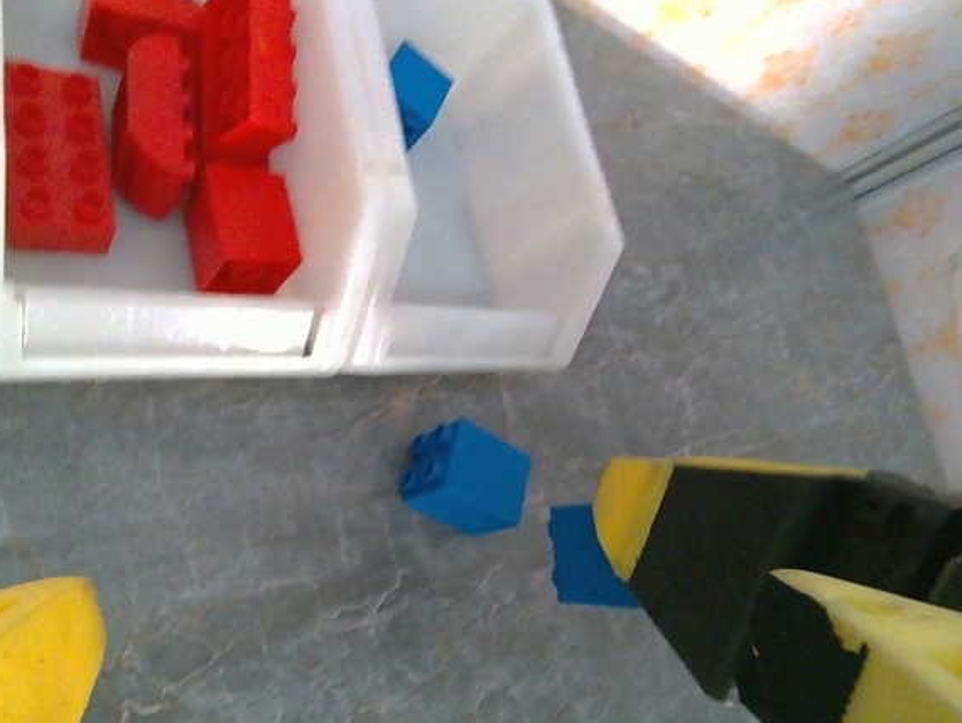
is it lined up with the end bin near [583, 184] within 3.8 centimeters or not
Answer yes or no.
No.
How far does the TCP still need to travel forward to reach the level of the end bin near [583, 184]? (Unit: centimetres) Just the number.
23.3
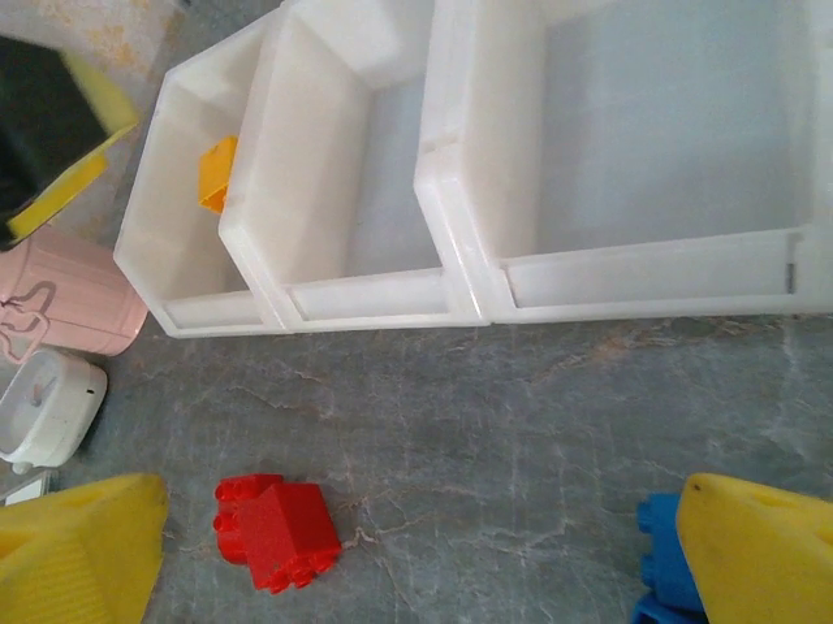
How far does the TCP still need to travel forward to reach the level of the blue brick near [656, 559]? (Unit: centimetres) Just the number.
3.7
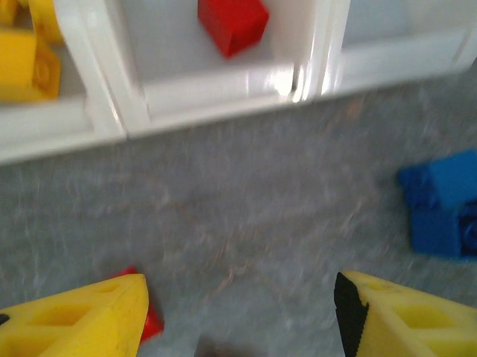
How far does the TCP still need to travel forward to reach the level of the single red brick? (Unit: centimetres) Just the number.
13.8
